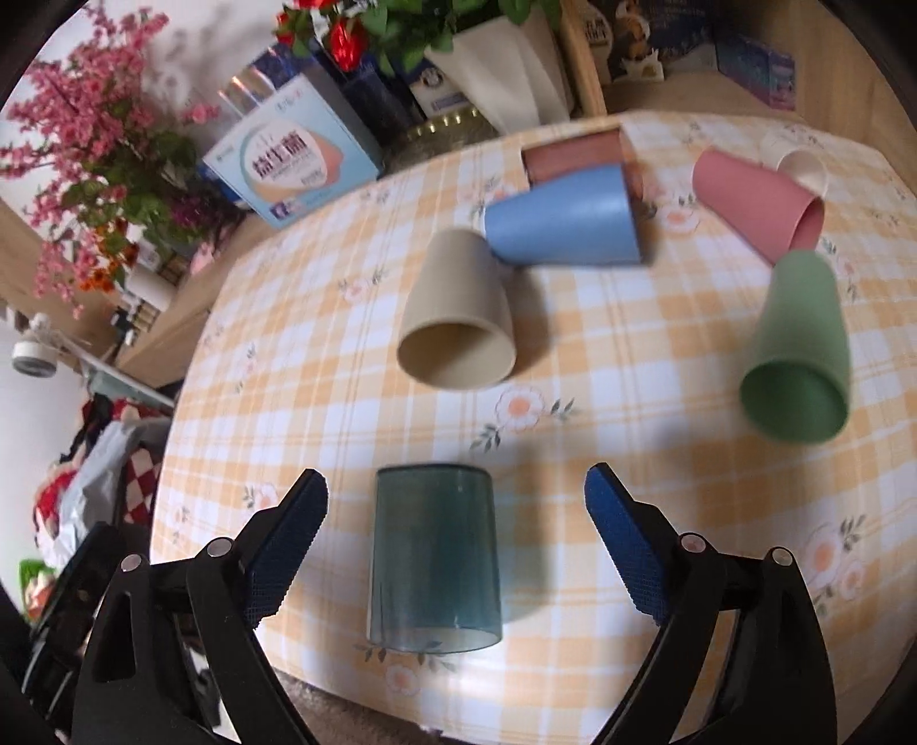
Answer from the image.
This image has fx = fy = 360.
the beige cup at (x=457, y=342) z distance from camera: 250 millimetres
the beige cup at (x=457, y=342) grip opening: 62 millimetres
